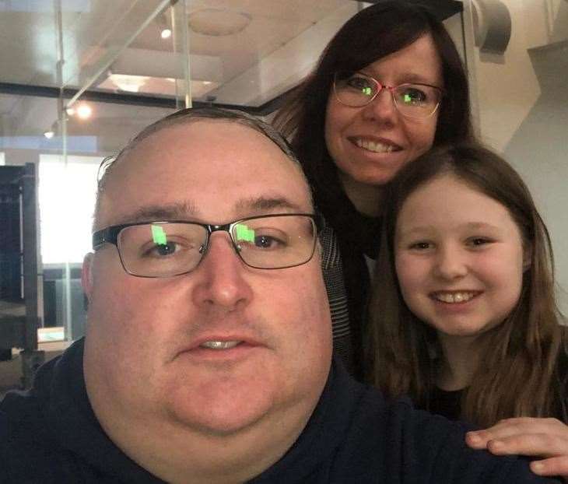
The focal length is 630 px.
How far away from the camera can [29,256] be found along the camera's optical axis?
7.19ft

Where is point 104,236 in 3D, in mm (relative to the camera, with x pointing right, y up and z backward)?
(-237, 8, -834)

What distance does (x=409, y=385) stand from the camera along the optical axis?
125cm

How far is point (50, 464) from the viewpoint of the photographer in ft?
2.67

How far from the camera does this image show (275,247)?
839 mm

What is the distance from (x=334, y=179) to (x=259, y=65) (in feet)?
9.39

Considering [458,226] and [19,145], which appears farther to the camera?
[19,145]

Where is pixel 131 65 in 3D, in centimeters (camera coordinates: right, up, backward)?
(-94, 109, -392)

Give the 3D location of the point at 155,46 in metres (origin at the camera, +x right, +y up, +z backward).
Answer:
(-0.73, 1.11, -3.58)

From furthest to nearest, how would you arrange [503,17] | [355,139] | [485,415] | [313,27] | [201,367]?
[313,27], [503,17], [355,139], [485,415], [201,367]

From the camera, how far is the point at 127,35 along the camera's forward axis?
3.64m

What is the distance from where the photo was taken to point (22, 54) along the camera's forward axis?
12.9 feet

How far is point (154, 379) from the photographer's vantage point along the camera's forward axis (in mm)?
740

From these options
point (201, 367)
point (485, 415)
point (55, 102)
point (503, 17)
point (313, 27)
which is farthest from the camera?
point (55, 102)

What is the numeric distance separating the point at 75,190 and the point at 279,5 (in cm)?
161

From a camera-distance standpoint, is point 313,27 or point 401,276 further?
point 313,27

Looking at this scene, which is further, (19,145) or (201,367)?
(19,145)

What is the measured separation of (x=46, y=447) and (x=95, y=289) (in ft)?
0.71

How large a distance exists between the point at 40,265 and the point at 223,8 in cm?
169

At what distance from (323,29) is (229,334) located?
3.07 meters

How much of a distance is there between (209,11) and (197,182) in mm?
2806

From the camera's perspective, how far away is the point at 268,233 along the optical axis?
0.83 m

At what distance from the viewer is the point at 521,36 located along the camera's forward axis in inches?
101
